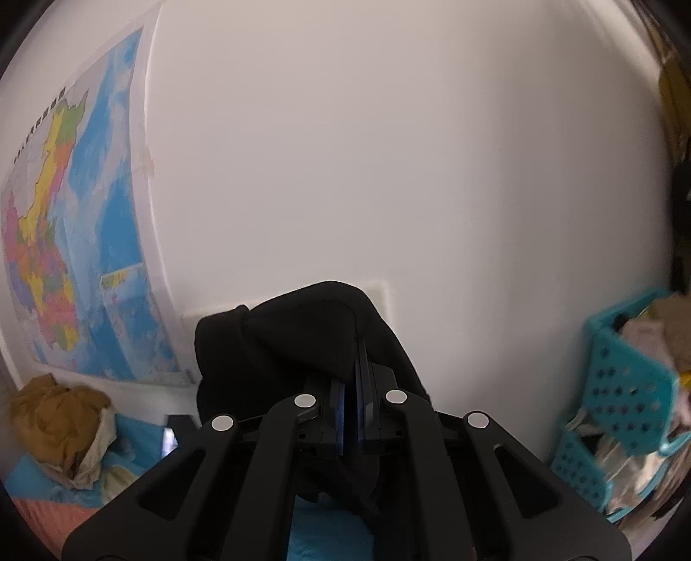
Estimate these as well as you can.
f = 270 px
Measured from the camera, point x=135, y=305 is 28.0 cm away.
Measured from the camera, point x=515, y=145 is 22.8 cm away.
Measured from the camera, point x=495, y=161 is 23.5 cm away.
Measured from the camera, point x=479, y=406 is 31.8 cm away.
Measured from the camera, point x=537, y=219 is 25.0 cm away.
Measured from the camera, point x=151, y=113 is 21.3 cm away.
